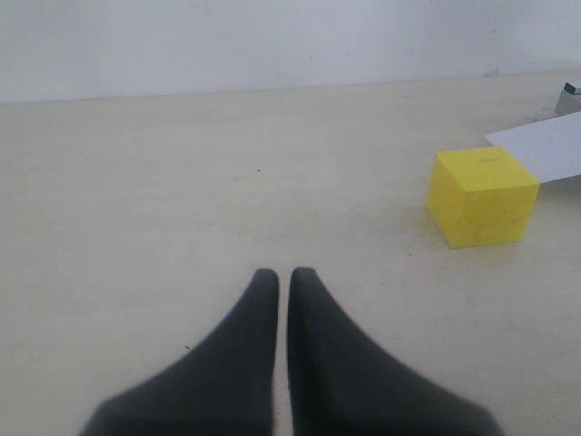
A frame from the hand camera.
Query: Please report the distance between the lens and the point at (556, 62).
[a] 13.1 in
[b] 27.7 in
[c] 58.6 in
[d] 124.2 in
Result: b
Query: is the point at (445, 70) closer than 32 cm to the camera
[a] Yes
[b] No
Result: b
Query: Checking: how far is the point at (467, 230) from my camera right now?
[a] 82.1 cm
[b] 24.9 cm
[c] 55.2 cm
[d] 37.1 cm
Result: d
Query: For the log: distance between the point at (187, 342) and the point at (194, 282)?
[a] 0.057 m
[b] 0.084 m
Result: a
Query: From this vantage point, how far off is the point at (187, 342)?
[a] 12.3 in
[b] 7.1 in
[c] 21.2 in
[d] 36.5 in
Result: a
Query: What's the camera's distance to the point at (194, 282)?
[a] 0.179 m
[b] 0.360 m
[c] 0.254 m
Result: b
